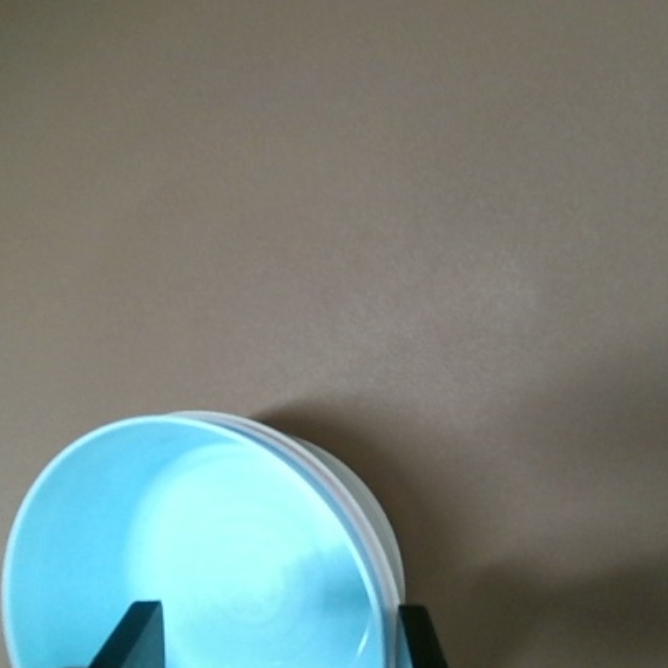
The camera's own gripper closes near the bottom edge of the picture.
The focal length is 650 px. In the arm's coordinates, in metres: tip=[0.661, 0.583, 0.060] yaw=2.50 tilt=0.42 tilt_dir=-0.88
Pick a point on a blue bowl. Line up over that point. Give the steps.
Blue bowl: pixel (215, 515)
Spot straight below the gripper: (342, 587)
Offset right in the picture ≈ -0.044 m
Offset up in the picture ≈ 0.020 m
Picture right, in the arm's axes = (cos(yaw), sin(yaw)) = (cos(2.50), sin(2.50)) = (-0.801, 0.598)
Picture up, in the arm's axes = (-sin(yaw), cos(yaw)) = (-0.598, -0.801)
Move = offset right * picture right + offset up * picture up = -0.044 * (-0.801, 0.598) + 0.020 * (-0.598, -0.801) = (0.023, -0.042) m
Target = tip + move = (0.661, 0.583) + (0.023, -0.042) = (0.684, 0.541) m
Length of the move = sqrt(0.023^2 + (-0.042)^2) = 0.048 m
Already lined up (within 0.02 m)? 0.048 >= 0.02, so no
